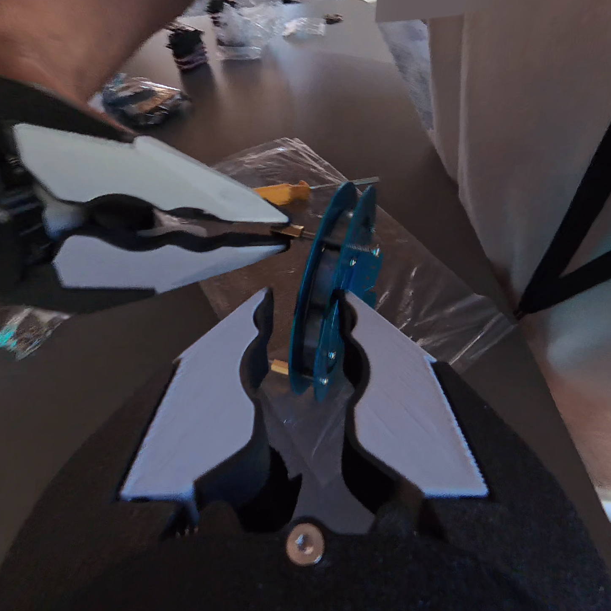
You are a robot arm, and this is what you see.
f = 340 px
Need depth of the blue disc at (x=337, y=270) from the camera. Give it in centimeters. I'd say 14.2 cm.
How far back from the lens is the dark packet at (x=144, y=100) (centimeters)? I'd say 42.0 cm.
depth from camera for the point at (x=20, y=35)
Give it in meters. Roughly 0.196 m from the viewpoint.
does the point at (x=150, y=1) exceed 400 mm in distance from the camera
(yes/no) no
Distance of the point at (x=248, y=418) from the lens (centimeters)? Around 7.6 cm.
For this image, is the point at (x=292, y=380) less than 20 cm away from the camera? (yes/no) yes
